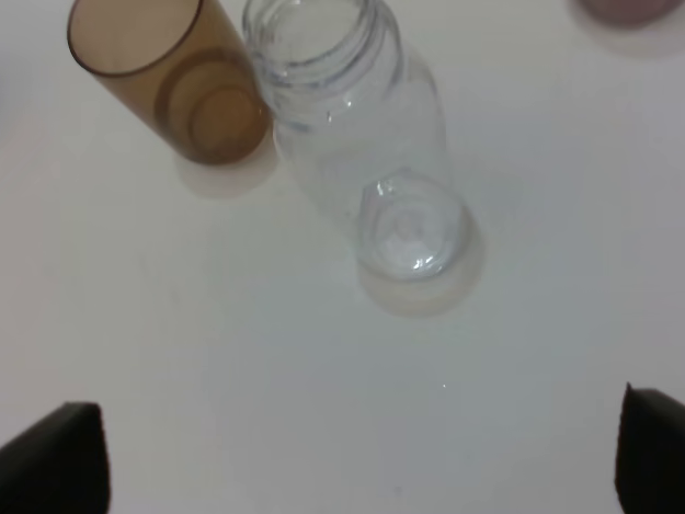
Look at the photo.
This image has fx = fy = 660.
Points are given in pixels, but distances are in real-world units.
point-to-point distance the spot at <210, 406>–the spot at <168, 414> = 1 in
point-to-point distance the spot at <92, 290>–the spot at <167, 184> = 3 in
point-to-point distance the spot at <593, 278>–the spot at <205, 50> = 8 in
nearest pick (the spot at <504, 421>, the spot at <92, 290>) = The spot at <504, 421>
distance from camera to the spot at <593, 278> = 12 in
